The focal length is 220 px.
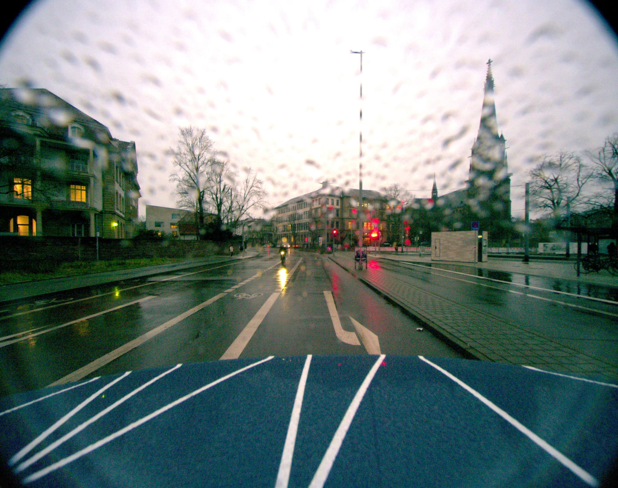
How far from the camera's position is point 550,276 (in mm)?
11449

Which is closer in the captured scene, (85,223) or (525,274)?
(525,274)

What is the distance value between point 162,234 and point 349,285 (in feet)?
86.5

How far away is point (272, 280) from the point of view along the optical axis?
10475 millimetres

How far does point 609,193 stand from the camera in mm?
35690

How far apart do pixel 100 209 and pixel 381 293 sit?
40.4m

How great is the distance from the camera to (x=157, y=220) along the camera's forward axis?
76.6 meters

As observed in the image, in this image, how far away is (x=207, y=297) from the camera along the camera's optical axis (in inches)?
284

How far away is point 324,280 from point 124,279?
10246 mm

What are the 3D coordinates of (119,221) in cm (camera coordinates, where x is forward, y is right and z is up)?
(3466, -3049, 400)

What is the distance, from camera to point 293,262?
794 inches

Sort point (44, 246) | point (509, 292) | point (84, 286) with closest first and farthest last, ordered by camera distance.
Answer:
point (509, 292)
point (84, 286)
point (44, 246)

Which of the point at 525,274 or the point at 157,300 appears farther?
the point at 525,274

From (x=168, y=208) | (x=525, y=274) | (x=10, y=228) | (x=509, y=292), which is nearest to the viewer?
(x=509, y=292)

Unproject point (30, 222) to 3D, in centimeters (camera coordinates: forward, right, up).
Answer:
(3030, -3911, 330)

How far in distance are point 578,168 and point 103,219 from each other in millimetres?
81819

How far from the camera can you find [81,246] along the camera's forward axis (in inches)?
815

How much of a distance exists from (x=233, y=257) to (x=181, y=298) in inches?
921

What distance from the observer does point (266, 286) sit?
9.13 metres

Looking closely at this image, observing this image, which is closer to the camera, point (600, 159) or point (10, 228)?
point (10, 228)

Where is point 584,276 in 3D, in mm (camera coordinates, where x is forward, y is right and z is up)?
(11450, 14489, -1594)

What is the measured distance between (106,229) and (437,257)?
42.6 metres

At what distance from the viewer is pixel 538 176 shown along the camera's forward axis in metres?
46.5
